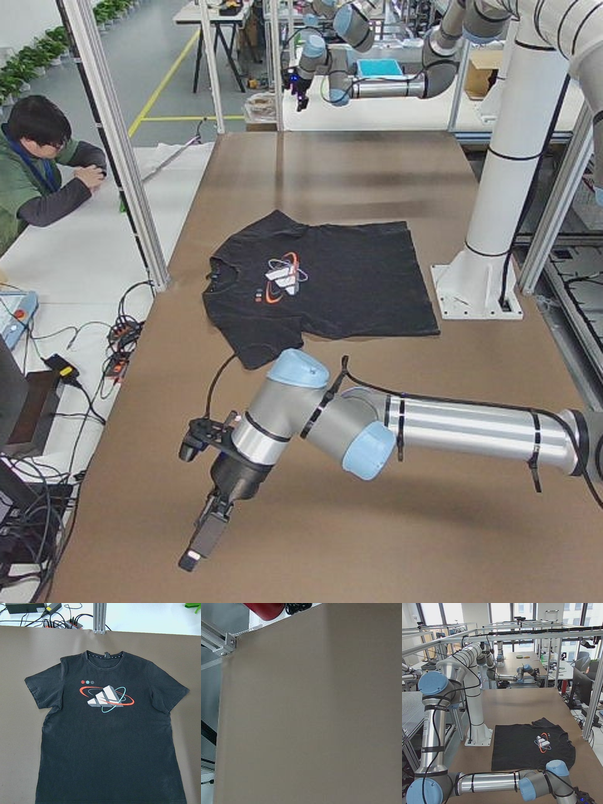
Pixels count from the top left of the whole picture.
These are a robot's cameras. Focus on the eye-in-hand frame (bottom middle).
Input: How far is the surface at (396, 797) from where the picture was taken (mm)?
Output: It's 431 millimeters away.
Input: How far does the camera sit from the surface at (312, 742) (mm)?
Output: Around 521 millimeters.
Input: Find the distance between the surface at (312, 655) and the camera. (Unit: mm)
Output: 582 millimeters from the camera.
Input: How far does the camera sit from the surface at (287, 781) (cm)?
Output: Depth: 52 centimeters.
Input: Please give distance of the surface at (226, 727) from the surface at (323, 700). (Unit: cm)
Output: My estimate is 20 centimeters.
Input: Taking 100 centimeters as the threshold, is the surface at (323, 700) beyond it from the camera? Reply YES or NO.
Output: NO
